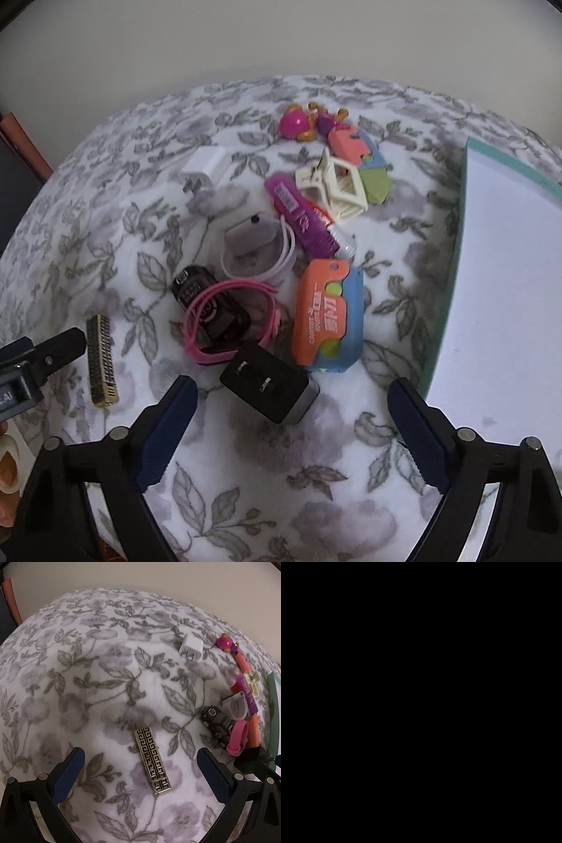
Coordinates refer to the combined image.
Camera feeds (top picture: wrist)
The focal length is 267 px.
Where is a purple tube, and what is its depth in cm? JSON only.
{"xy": [303, 216], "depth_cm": 17.9}
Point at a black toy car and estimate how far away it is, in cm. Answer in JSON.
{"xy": [210, 303], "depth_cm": 16.5}
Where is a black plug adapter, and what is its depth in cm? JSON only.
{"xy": [271, 386], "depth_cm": 11.9}
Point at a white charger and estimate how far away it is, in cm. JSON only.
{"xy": [206, 166], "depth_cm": 22.9}
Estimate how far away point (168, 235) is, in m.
0.233
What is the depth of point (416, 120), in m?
0.251
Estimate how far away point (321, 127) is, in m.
0.245
